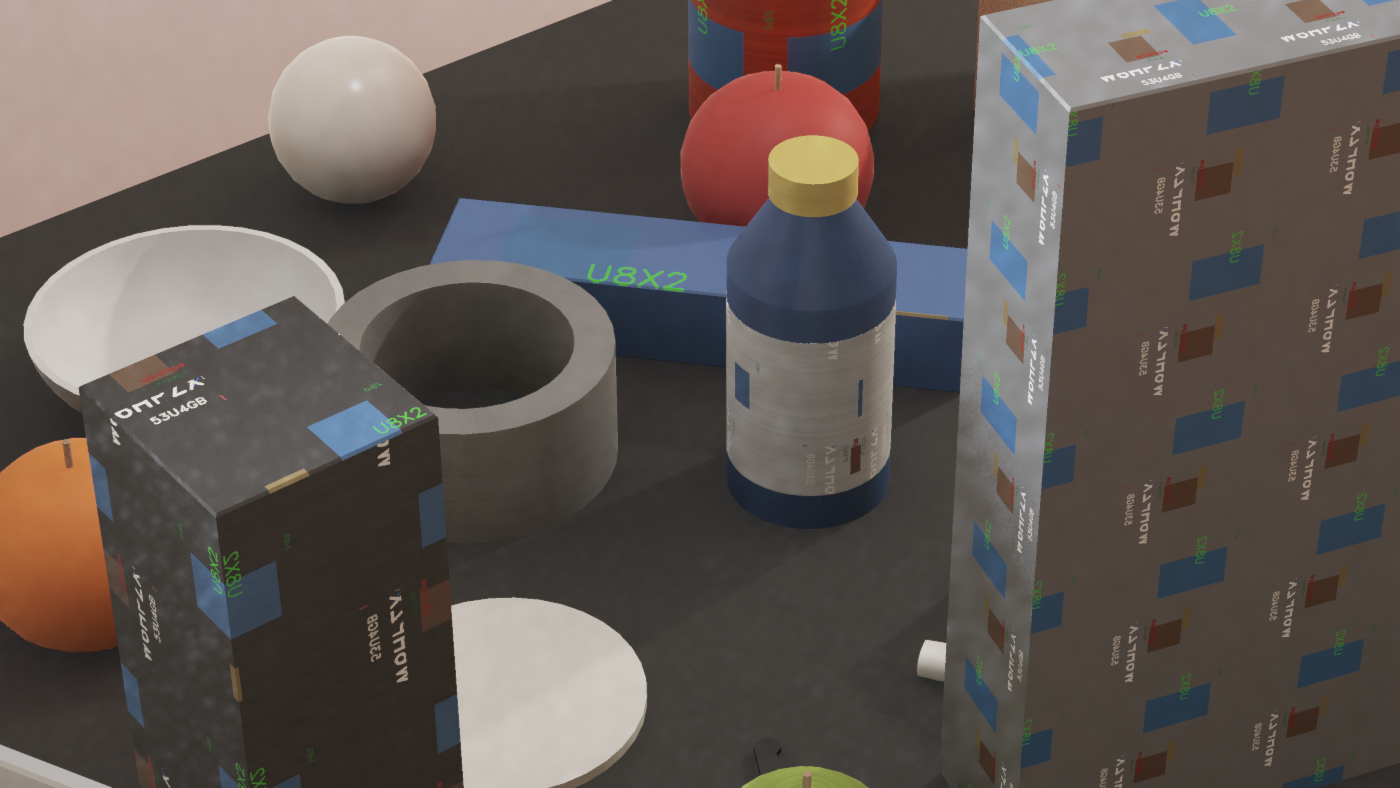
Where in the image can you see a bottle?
[810,345]

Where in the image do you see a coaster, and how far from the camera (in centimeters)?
(542, 694), 104.4 centimeters

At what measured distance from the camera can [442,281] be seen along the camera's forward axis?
3.793 ft

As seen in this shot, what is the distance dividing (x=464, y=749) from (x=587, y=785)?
0.137 feet

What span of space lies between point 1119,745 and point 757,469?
7.81 inches

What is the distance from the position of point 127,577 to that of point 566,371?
0.26 meters

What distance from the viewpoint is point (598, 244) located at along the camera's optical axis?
120.0cm

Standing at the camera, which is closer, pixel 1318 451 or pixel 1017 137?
pixel 1017 137

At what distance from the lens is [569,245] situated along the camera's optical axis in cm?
120.0

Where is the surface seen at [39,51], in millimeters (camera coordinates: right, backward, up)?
(-319, -1536, 165)

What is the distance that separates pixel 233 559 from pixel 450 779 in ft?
0.42

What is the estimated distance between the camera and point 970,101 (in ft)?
4.41

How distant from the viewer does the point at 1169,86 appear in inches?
32.36

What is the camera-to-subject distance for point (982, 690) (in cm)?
96.6

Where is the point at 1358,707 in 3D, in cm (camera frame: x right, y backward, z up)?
(20.6, -99.6, -9.8)

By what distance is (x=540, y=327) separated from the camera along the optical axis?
1.16m

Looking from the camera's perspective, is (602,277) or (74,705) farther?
(602,277)

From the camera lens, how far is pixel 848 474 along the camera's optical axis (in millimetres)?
1106

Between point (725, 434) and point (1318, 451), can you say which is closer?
point (1318, 451)
